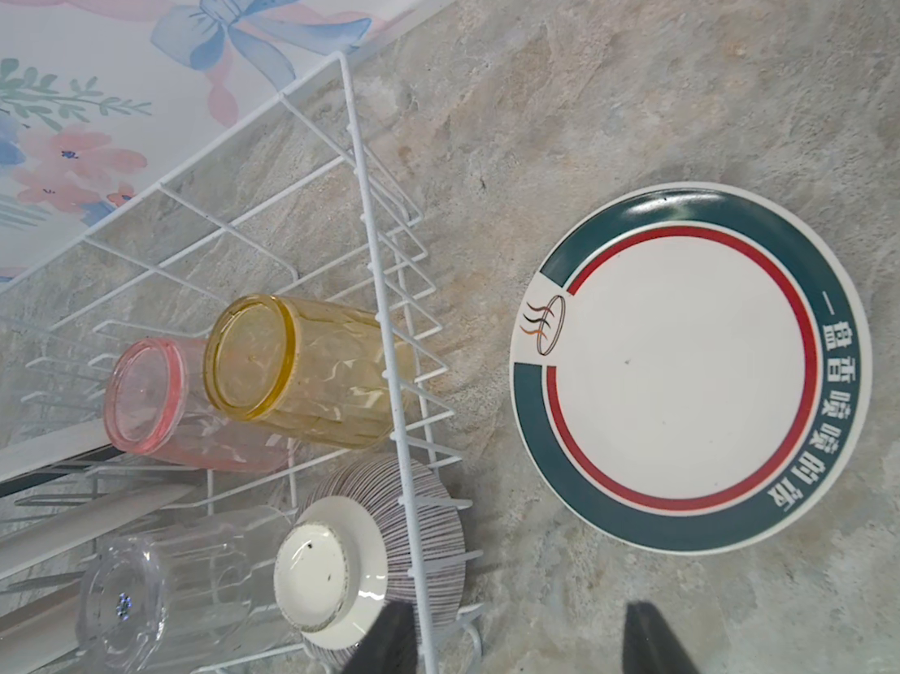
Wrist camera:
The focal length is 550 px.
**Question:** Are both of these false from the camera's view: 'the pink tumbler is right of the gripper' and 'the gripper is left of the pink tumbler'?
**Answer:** yes

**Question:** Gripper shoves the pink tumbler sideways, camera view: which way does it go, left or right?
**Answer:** left

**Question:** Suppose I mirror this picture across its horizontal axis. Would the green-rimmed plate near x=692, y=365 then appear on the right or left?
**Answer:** right

